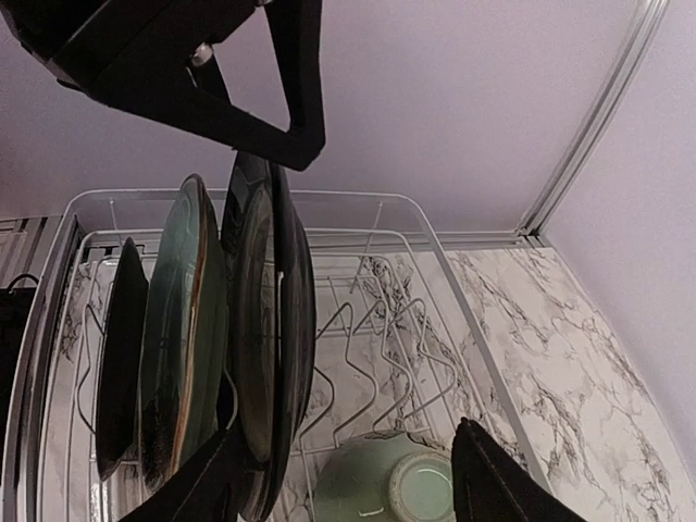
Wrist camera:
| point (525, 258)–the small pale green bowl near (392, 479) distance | 436 millimetres. |
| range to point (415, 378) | 345 millimetres. |
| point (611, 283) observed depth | 482 millimetres. |
